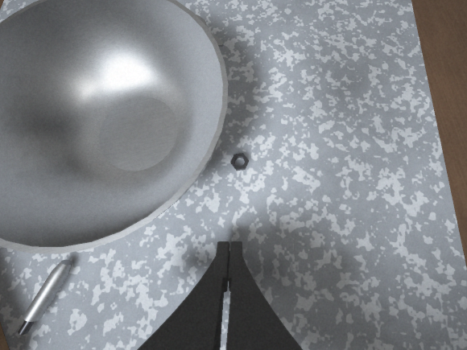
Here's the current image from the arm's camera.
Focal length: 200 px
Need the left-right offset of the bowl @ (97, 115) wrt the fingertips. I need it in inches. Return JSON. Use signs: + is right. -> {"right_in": -4.7}
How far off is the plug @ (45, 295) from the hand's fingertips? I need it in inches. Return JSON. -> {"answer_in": 5.2}
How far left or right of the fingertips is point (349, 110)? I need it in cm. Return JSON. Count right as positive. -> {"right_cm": 10.4}
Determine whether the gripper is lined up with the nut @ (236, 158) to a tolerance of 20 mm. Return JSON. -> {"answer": false}
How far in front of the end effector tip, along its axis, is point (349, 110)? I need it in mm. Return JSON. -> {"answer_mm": 81}
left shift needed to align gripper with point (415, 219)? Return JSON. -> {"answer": false}
